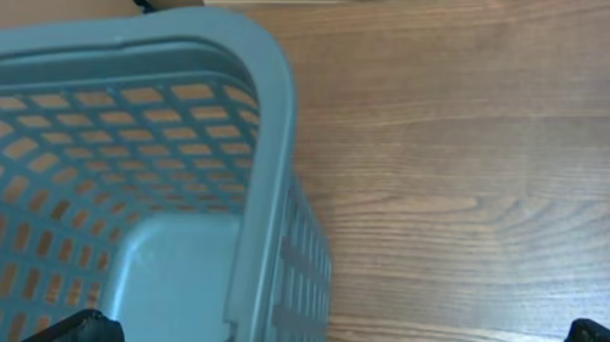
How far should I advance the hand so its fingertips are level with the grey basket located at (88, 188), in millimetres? 301 millimetres more.
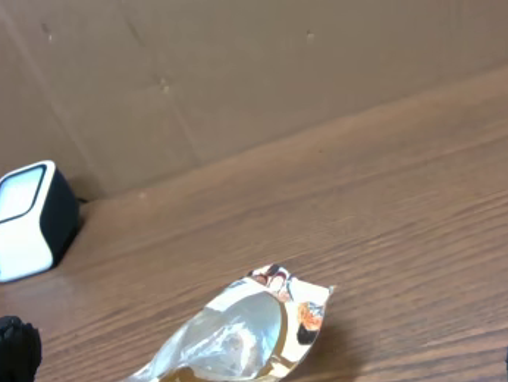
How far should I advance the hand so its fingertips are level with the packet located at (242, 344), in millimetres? 134 millimetres more.
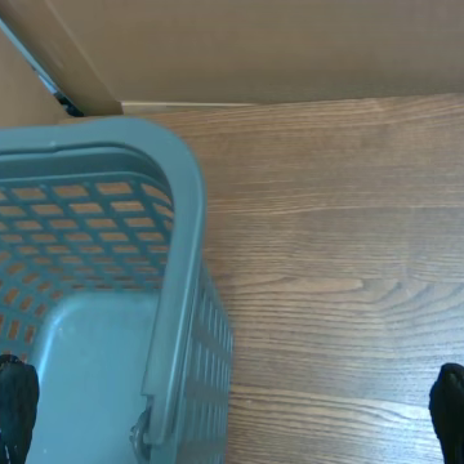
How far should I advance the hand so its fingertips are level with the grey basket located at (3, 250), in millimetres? 283 millimetres more.
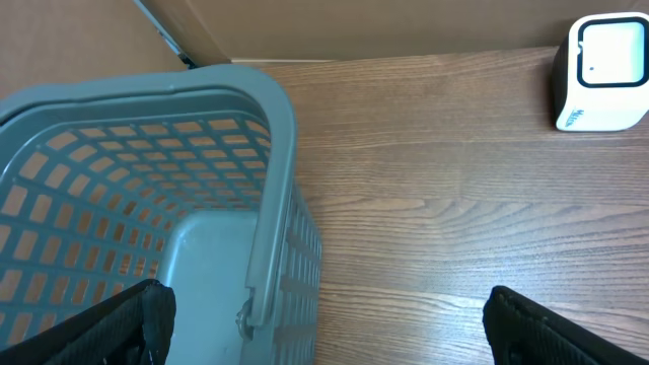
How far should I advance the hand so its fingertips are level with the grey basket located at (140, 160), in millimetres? 261 millimetres more.
